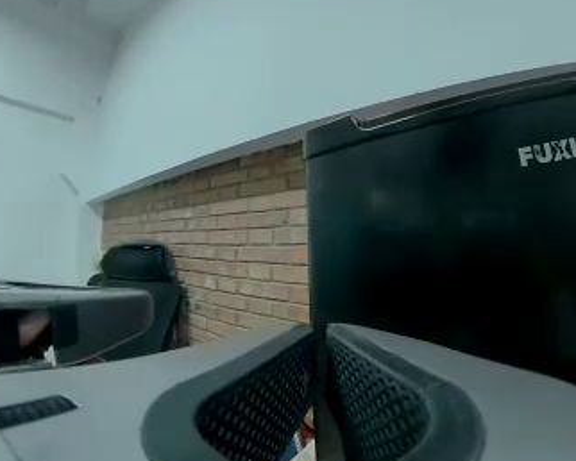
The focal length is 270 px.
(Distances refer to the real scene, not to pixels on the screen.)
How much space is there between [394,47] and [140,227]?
162.6cm

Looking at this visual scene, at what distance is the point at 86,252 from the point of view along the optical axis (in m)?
2.038

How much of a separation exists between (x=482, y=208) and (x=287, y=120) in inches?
25.66

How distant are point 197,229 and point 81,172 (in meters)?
1.678

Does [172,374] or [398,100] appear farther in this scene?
[398,100]

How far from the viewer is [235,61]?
88.9cm

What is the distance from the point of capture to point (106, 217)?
203.1cm

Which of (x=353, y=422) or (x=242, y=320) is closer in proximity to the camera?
(x=353, y=422)

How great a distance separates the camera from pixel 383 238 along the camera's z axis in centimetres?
20.5

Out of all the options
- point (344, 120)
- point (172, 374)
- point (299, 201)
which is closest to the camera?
point (172, 374)

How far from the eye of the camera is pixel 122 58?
6.147 ft

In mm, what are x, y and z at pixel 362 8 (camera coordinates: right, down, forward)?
(191, -605, 573)

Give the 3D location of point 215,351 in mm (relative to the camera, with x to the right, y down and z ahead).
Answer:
(-24, 40, 87)

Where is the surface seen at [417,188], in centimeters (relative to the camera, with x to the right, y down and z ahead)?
(9.7, -3.0, 18.6)

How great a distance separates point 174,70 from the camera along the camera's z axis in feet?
3.930

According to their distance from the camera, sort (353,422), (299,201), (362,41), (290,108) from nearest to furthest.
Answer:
(353,422) < (362,41) < (290,108) < (299,201)

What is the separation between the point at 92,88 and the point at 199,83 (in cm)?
186.4

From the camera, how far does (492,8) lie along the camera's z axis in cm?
37.2

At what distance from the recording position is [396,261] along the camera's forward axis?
0.652 feet

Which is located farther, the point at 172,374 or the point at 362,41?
the point at 362,41

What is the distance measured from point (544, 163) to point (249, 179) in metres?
0.945

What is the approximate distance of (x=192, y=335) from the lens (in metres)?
1.211

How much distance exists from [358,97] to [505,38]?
360 millimetres
